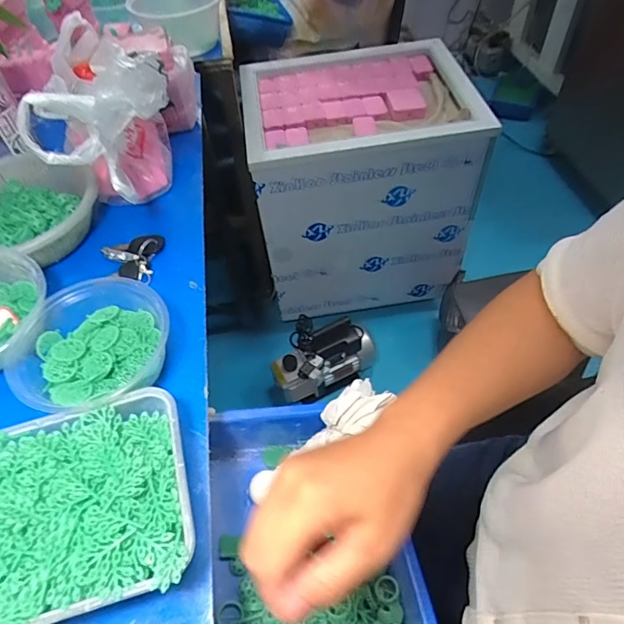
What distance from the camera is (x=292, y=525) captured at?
9.09 inches

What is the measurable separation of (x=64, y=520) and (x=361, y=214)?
85.4 centimetres

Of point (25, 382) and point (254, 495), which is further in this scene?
point (254, 495)

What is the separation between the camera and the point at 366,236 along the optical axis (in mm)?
1098

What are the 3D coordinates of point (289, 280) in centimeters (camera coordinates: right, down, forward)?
(-5.8, -8.0, 118.6)

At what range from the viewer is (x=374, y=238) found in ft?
3.639

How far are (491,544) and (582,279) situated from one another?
0.754 feet

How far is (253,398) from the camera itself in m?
1.190

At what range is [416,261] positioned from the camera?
119.1 centimetres

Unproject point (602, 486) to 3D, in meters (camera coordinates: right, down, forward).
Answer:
(0.142, 0.085, 0.226)

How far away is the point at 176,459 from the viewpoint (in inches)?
13.42

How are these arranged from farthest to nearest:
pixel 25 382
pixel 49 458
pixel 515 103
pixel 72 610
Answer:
pixel 515 103 → pixel 25 382 → pixel 49 458 → pixel 72 610

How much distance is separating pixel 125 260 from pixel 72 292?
0.324 feet

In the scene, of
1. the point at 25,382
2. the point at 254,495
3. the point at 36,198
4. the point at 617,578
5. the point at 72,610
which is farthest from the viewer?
the point at 36,198

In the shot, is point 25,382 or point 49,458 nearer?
point 49,458

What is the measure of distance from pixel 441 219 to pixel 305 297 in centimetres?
39.8

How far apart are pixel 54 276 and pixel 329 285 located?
768 mm

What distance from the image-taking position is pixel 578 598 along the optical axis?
0.858ft

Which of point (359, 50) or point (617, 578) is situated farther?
point (359, 50)

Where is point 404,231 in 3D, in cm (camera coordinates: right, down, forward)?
(22.3, -19.2, 110.8)

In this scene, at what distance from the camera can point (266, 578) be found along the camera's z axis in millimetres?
226

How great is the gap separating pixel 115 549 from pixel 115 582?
0.019 m

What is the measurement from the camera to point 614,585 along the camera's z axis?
0.755ft
